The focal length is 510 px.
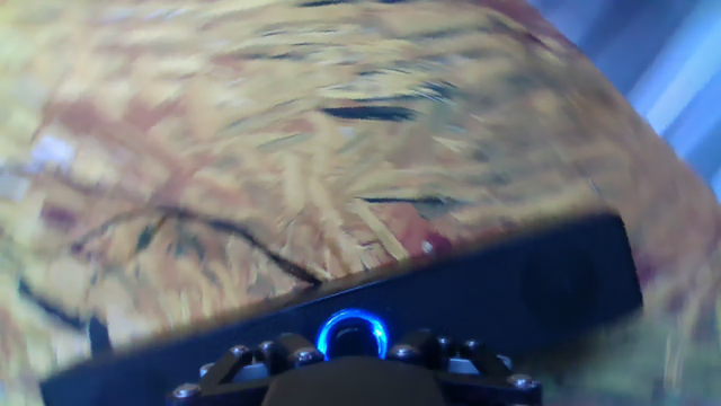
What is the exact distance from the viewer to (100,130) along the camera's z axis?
323mm

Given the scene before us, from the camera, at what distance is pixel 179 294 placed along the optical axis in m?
0.320

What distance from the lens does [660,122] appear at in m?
0.339

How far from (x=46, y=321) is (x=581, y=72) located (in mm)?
375

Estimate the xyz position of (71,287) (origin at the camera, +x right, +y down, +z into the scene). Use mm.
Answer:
(-181, 55, 317)

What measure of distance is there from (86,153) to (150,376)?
0.149 meters

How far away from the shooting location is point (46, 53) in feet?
1.062

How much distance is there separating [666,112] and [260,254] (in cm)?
28.2

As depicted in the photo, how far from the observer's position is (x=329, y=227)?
12.81 inches

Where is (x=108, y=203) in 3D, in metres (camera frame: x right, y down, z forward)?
(-0.160, 0.003, 0.321)

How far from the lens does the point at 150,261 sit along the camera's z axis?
0.320m

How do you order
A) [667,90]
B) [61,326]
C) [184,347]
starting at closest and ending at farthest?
1. [184,347]
2. [61,326]
3. [667,90]

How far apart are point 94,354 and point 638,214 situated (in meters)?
0.356

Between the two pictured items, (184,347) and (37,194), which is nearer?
(184,347)

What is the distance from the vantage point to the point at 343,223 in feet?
1.069

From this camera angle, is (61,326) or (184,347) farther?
(61,326)

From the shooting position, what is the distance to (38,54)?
32.4cm

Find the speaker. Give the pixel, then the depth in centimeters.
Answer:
(541, 281), 27.1 centimeters
